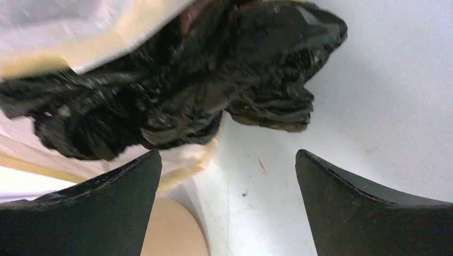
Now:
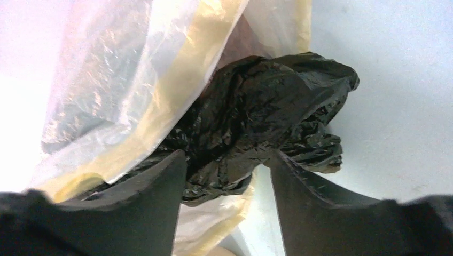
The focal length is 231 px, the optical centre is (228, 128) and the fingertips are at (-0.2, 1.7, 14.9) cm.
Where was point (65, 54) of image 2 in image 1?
out of view
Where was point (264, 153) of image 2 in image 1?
[251, 78]
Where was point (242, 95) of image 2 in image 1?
[238, 17]
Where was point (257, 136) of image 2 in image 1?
[247, 58]
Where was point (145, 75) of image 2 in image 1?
out of view
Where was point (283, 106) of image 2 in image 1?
[278, 33]
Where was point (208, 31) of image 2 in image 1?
out of view
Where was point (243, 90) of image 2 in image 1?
[241, 12]
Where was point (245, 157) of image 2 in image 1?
[230, 80]
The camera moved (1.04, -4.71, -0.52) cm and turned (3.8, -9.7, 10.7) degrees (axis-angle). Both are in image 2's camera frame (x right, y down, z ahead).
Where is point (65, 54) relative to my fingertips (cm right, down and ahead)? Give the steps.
Match in image 1: out of view, so can't triangulate
Estimated depth ≈ 21.3 cm
Right of the camera ≈ -15.2 cm
Down from the camera ≈ -6.9 cm
From the fingertips = (right, down, depth) − fingertips = (-15.2, -6.9, 21.3) − (-0.2, 1.7, 14.9) = (-15.0, -8.6, 6.4) cm
Between the fingers? no
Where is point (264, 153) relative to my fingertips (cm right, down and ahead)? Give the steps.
Match in image 1: (251, 78)
Lens distortion: small
With the camera's turn undone = (251, 78) rotated by (-3.8, 9.7, -10.7) degrees = (282, 85)
Parallax in y = 85 − 153 = -68 px
Pixels from centre = 85 − 128 = -43 px
Depth = (focal length × move down − pixels from centre × move ahead) ÷ parallax = (231 × (-4.71) − (-43) × (-0.52)) ÷ (-68) = (-1088.01 − 22.36) ÷ (-68) = -1110.37 ÷ (-68) = 16.3 cm
Right of the camera = (x − centre x) × depth ÷ focal length = (264 − 228) × 16.3 ÷ 231 = 2.5 cm
Down from the camera = (y − centre y) × depth ÷ focal length = (153 − 128) × 16.3 ÷ 231 = 1.8 cm
From the fingertips = (right, down, depth) − fingertips = (2.5, 1.8, 16.3) − (-0.2, 1.7, 14.9) = (2.7, 0.1, 1.4) cm
Between the fingers? maybe
